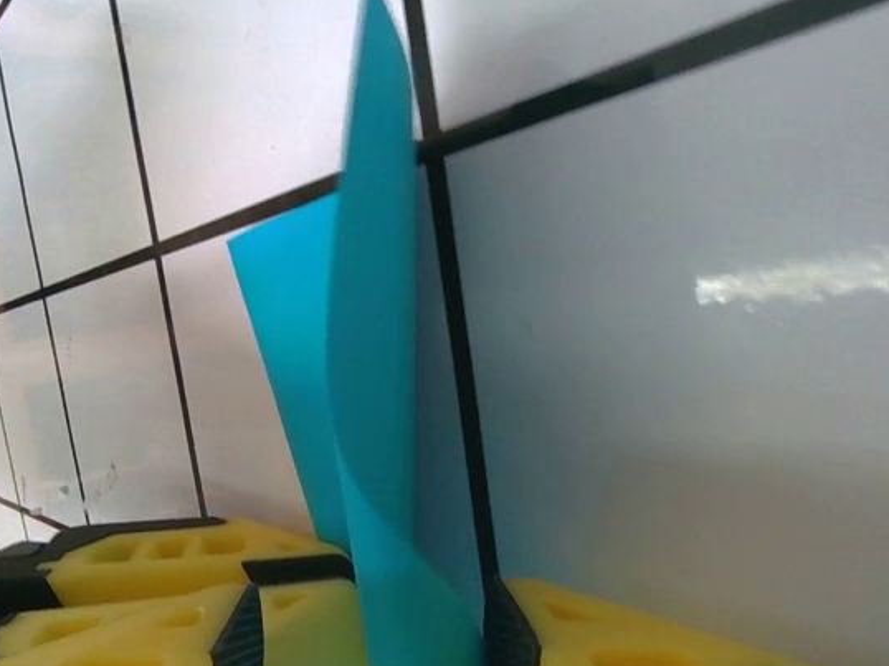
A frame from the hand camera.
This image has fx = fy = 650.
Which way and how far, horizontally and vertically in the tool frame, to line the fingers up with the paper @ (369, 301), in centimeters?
It's 0.1cm left and 4.0cm up.
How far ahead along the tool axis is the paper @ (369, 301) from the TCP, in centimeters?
Something like 2.0cm.
